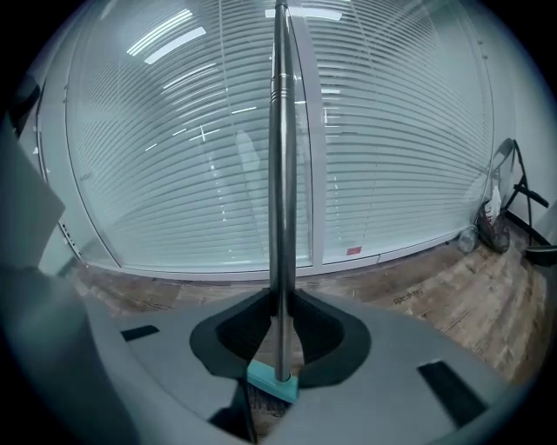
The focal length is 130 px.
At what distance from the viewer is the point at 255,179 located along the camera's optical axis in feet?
0.89

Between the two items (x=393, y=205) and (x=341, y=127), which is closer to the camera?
(x=341, y=127)

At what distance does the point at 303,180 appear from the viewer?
0.27 metres

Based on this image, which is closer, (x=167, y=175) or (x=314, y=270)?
(x=167, y=175)

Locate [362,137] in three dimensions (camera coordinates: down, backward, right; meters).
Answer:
(-0.179, -0.216, 0.170)

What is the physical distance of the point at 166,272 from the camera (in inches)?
15.65

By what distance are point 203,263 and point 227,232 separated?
173 mm

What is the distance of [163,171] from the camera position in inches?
9.75

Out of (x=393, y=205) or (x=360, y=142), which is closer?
(x=360, y=142)

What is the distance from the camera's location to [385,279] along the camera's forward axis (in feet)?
1.03

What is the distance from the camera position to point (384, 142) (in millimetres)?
217

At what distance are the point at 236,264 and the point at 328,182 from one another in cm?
34.3

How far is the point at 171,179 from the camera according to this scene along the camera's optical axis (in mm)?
260

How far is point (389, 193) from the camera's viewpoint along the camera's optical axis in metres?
0.27

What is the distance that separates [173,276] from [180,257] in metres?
0.10

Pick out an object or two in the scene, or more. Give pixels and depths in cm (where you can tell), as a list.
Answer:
- dark bristles (266, 401)
- pale rail (218, 275): 38.3 cm

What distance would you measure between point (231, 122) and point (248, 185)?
135 millimetres

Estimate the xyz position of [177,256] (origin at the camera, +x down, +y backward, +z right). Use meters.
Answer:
(0.114, -0.384, -0.359)
